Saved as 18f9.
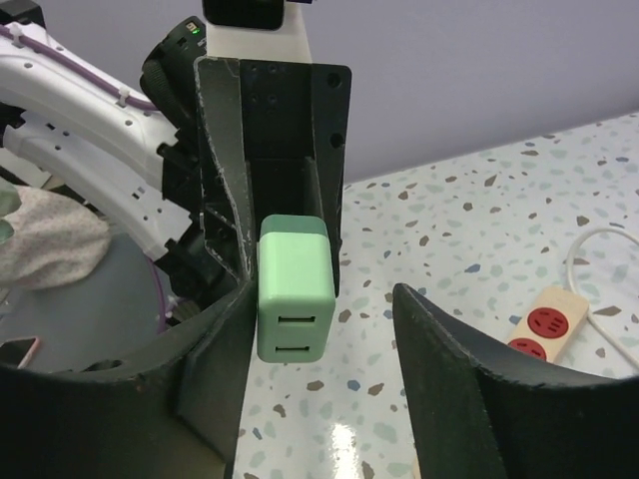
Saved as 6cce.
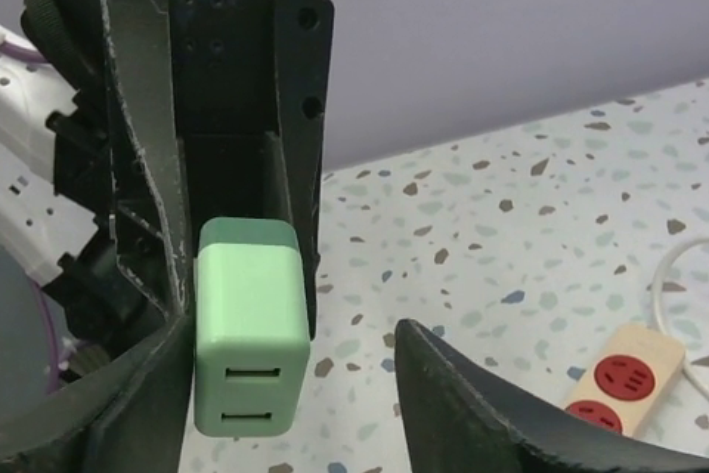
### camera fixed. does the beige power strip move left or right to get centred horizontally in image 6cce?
left

